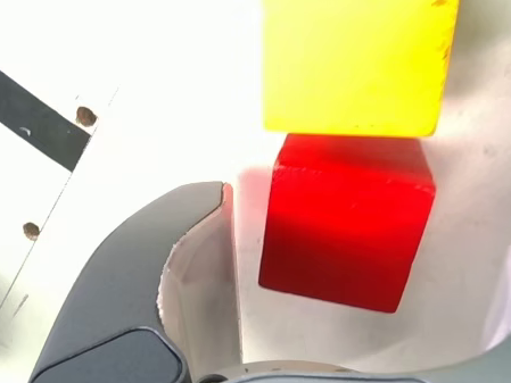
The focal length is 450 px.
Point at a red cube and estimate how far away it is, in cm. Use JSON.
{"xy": [351, 199], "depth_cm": 10.9}
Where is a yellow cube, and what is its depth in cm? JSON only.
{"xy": [359, 25], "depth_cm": 9.4}
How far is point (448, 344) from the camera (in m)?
0.174
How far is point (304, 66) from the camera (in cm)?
10.0
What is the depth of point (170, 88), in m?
0.152
